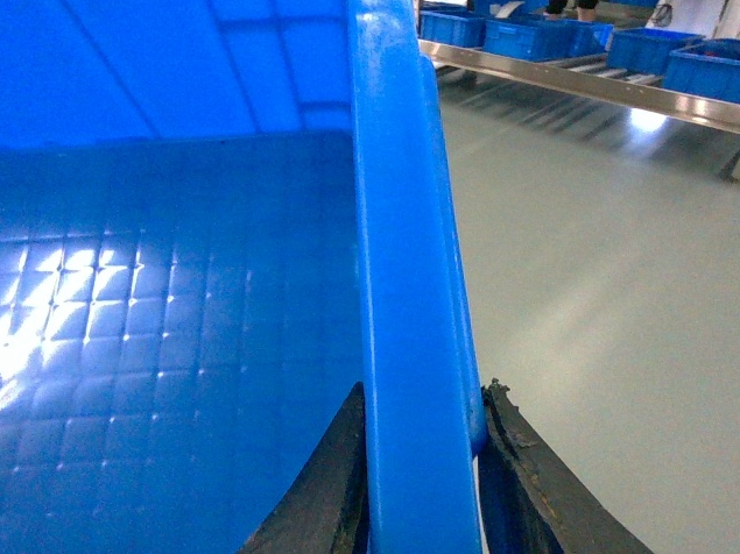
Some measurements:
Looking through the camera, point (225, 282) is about 0.254 metres away.
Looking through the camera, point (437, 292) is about 0.078 metres away.
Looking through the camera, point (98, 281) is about 0.260 metres away.
